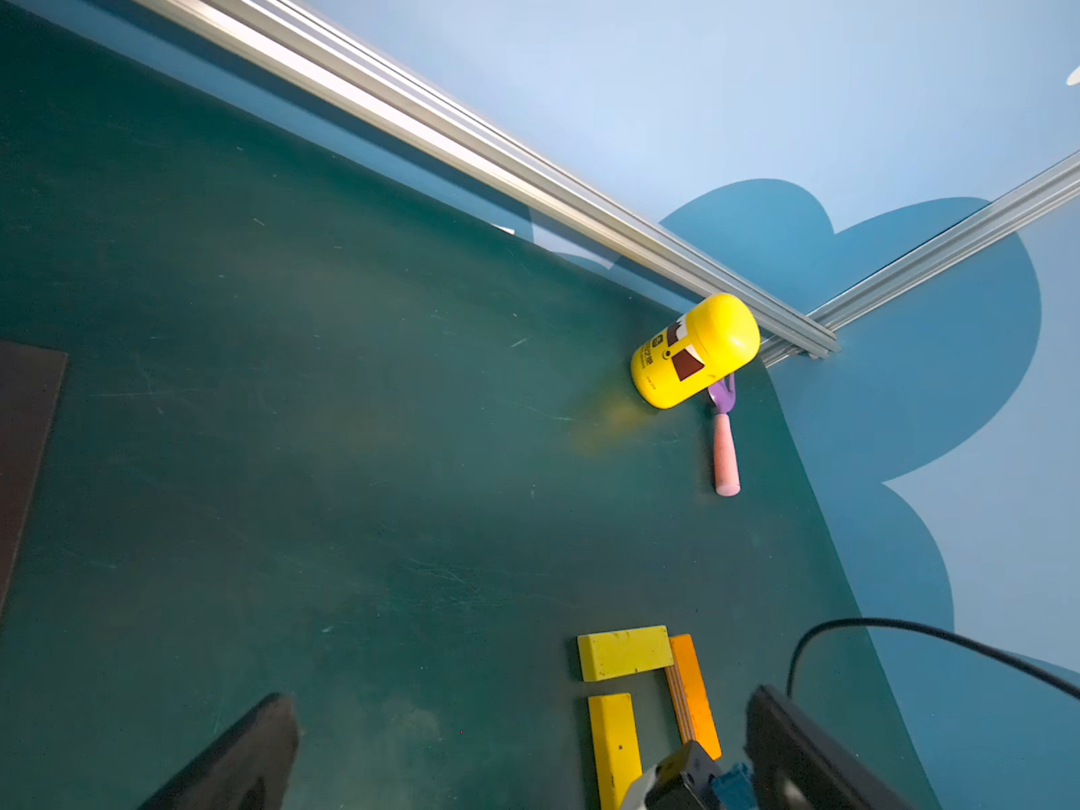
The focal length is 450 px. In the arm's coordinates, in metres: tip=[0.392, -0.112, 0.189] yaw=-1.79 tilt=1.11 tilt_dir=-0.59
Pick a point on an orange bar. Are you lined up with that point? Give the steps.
Orange bar: pixel (692, 693)
Going straight down, the gripper lands at: (311, 700)
Offset right in the picture ≈ 0.281 m
Offset up in the picture ≈ 0.004 m
Picture right, in the arm's axes = (cos(yaw), sin(yaw)) = (cos(-1.79), sin(-1.79)) = (-0.217, -0.976)
Picture up, in the arm's axes = (-sin(yaw), cos(yaw)) = (0.976, -0.217)
Move = offset right × picture right + offset up × picture up = 0.281 × (-0.217, -0.976) + 0.004 × (0.976, -0.217) = (-0.057, -0.275) m
New position = tip + move = (0.392, -0.112) + (-0.057, -0.275) = (0.335, -0.387) m
Distance to move = √((-0.057)² + (-0.275)²) = 0.281 m
Lined up (within 0.02 m)? 0.281 ≥ 0.02, so no
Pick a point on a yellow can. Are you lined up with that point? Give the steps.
Yellow can: pixel (694, 350)
Going straight down, the gripper lands at: (311, 700)
Offset right in the picture ≈ 0.265 m
Offset up in the picture ≈ 0.266 m
Picture right, in the arm's axes = (cos(yaw), sin(yaw)) = (cos(-1.79), sin(-1.79)) = (-0.217, -0.976)
Picture up, in the arm's axes = (-sin(yaw), cos(yaw)) = (0.976, -0.217)
Move = offset right × picture right + offset up × picture up = 0.265 × (-0.217, -0.976) + 0.266 × (0.976, -0.217) = (0.202, -0.316) m
New position = tip + move = (0.392, -0.112) + (0.202, -0.316) = (0.594, -0.428) m
Distance to move = √(0.202² + (-0.316)²) = 0.375 m
Lined up (within 0.02 m)? 0.375 ≥ 0.02, so no
